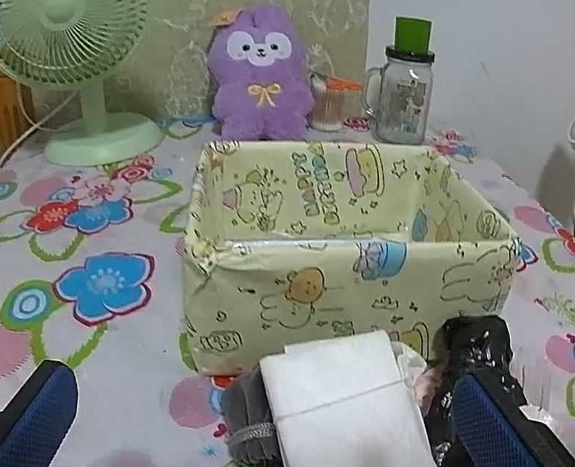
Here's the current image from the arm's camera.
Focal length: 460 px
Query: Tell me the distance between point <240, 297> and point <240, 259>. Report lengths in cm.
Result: roughly 2.5 centimetres
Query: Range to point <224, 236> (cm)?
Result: Somewhere near 38.4 centimetres.
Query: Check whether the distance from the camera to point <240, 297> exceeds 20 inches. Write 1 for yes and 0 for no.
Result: 0
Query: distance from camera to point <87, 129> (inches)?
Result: 23.2 inches, roughly.
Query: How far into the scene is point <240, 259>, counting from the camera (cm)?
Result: I'd say 22.5 centimetres.
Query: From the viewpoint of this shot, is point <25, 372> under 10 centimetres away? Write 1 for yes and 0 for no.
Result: 0
